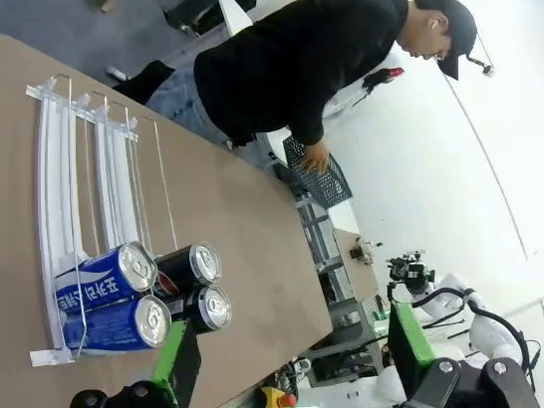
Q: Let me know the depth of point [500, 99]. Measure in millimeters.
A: roughly 3637 millimeters
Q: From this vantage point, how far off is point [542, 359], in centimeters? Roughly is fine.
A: roughly 314 centimeters
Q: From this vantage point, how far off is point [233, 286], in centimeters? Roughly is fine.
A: roughly 77 centimeters
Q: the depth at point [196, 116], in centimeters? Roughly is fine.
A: roughly 94 centimeters
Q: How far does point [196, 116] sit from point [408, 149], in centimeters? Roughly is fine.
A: roughly 385 centimeters
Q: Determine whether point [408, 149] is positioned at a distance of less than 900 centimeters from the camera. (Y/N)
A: Y
